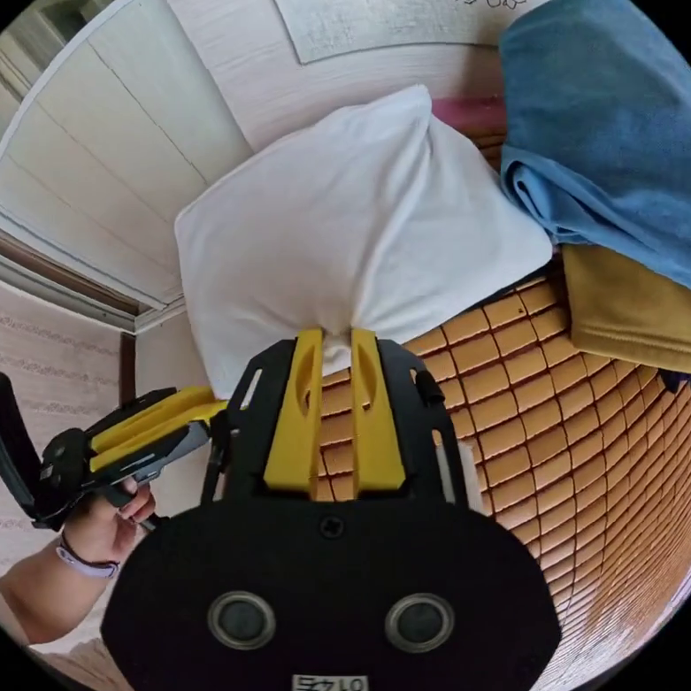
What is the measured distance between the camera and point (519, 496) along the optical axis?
0.22 m

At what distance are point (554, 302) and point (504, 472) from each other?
224 mm

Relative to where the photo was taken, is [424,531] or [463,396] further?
[463,396]

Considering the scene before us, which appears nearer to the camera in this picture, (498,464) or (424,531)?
(424,531)

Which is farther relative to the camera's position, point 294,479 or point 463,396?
point 463,396

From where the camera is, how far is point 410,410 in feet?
0.26

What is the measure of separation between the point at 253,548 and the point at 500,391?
300 mm

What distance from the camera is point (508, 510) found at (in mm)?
222

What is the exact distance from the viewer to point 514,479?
9.09 inches

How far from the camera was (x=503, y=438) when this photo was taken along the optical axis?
247 mm

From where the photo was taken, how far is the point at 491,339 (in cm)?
27.7

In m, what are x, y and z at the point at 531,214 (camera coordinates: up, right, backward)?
(0.127, 0.188, -0.186)

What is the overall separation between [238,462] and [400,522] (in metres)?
0.04

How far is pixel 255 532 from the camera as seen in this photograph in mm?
43

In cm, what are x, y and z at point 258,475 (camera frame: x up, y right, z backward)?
(-3.6, -2.3, -6.0)

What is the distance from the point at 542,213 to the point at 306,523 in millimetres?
295

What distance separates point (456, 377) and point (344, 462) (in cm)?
16.6

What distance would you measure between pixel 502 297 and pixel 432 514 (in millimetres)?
316

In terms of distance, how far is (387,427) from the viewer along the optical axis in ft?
0.24

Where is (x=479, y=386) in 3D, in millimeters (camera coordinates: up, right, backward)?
(-49, 158, -268)

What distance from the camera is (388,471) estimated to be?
63 mm
